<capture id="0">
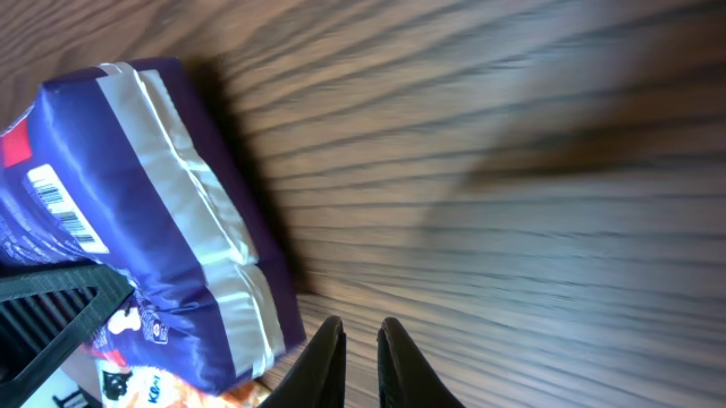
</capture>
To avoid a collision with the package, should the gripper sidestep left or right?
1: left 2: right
2: right
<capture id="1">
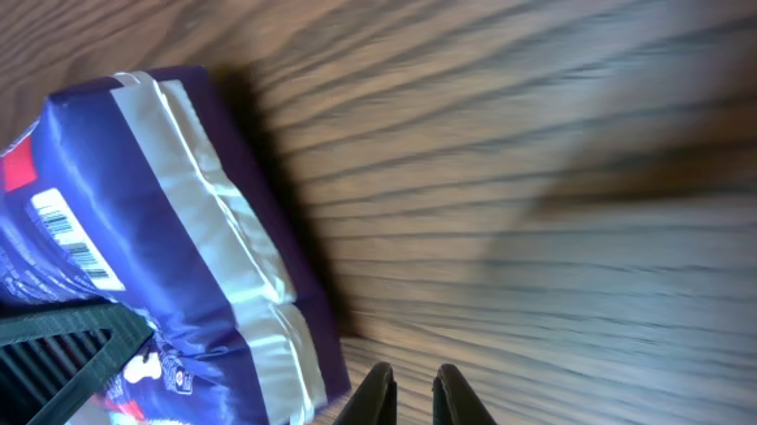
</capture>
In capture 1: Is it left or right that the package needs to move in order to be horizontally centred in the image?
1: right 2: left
1: right
